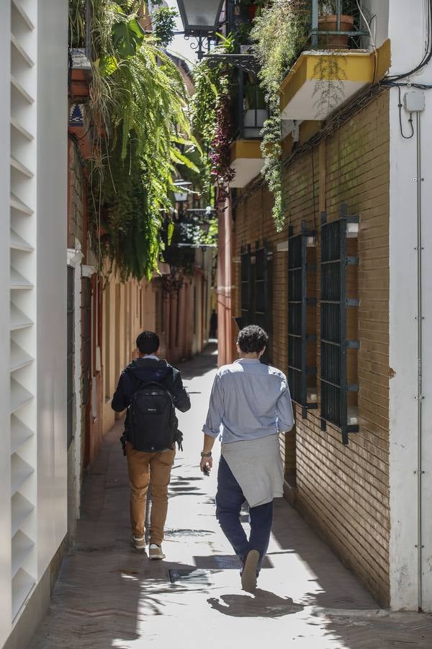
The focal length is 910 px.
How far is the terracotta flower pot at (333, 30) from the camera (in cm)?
653.1
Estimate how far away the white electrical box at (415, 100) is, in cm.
573.8
